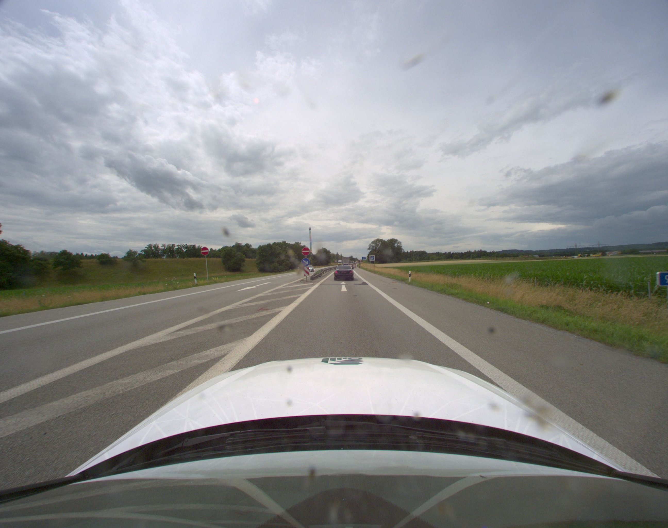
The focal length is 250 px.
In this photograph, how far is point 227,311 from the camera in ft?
27.1

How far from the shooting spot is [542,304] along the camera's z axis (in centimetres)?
1052

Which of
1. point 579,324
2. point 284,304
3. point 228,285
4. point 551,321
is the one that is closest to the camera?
point 579,324

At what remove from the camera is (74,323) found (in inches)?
260

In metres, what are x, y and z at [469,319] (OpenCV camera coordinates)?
(3.51, 1.51, 6.69)

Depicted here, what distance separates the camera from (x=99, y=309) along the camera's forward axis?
29.2ft

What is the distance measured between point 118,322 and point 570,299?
17642 mm

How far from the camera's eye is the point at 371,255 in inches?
2220

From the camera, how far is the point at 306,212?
22.3 metres

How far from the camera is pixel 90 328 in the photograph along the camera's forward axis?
6.07 m

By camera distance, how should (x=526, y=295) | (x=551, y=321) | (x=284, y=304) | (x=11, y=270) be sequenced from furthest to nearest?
(x=11, y=270)
(x=526, y=295)
(x=284, y=304)
(x=551, y=321)

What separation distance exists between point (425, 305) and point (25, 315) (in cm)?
1313

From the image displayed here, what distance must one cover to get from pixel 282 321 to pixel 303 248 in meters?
16.9

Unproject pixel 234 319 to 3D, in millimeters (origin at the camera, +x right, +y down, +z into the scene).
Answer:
(-2877, 1558, 6897)

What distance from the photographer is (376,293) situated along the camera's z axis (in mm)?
13076

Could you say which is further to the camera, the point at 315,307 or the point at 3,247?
the point at 3,247

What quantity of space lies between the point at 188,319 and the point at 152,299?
633cm

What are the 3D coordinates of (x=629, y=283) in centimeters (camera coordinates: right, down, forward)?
(1461, 104, 1254)

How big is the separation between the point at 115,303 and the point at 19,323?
356 cm

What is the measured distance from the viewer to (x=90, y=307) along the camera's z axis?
9.31 meters

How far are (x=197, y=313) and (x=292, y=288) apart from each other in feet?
28.0

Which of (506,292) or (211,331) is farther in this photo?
(506,292)

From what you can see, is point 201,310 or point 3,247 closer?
point 201,310
